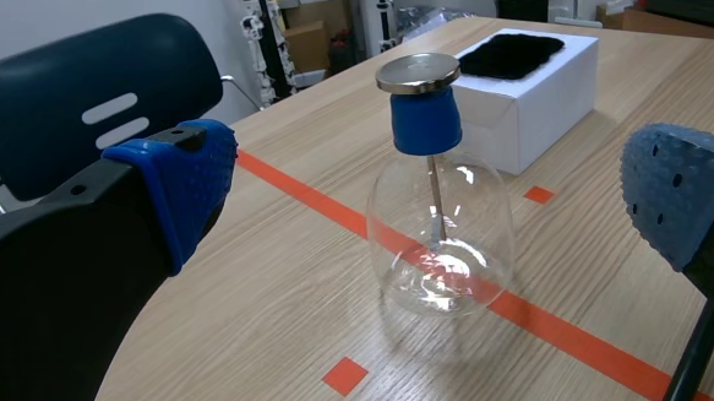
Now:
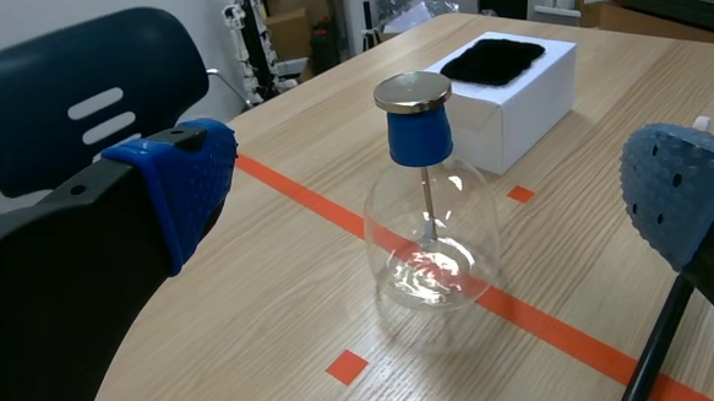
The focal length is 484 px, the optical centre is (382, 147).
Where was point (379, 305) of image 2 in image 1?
[382, 310]
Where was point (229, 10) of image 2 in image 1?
[247, 21]
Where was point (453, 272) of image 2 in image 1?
[464, 276]
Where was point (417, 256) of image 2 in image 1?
[425, 259]
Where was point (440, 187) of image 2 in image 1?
[449, 183]
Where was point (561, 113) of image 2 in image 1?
[582, 112]
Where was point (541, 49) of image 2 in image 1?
[560, 43]
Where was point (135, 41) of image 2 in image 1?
[150, 46]
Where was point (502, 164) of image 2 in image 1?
[519, 164]
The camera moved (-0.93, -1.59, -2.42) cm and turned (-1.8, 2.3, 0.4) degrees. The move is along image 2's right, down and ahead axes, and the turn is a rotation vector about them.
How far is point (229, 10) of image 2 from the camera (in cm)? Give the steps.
Match in image 1: (247, 21)
Lens distortion: small
Corrected for the turn = (247, 21) rotated by (1.8, -2.3, -0.4) degrees = (224, 4)
Shift in y = 4 − 10 = -6 px, too small to triangulate
Depth by eye ≈ 184.5 cm
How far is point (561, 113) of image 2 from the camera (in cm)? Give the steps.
Match in image 1: (582, 112)
Lens distortion: small
Corrected for the turn = (582, 112) rotated by (1.8, -2.3, -0.4) degrees = (560, 96)
Shift in y = 96 − 113 = -17 px
Pixels from centre = 96 − 147 = -51 px
Depth = (focal length × move down − pixels from centre × move ahead) / shift = (484 × (-1.59) − (-51) × (-2.42)) / (-17) = (-769.56 − 123.42) / (-17) = -892.98 / (-17) = 52.5 cm
